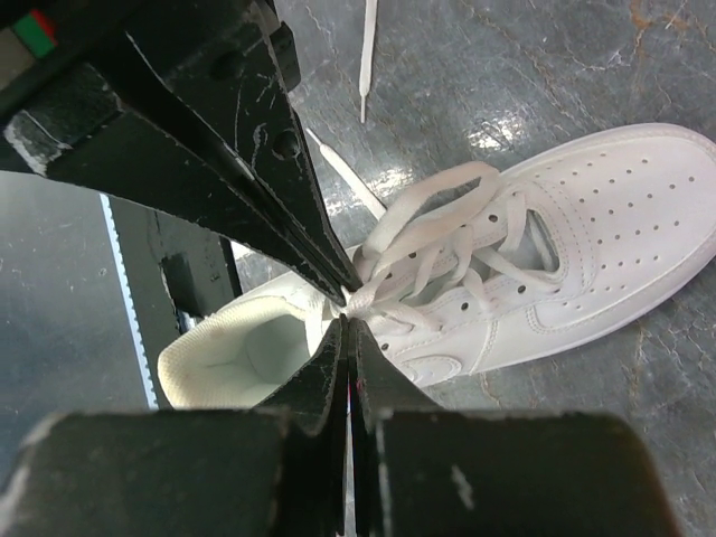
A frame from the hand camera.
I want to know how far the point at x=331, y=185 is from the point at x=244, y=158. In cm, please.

20.0 cm

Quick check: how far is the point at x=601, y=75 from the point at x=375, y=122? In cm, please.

13.2 cm

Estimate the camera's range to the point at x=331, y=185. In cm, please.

30.6 cm

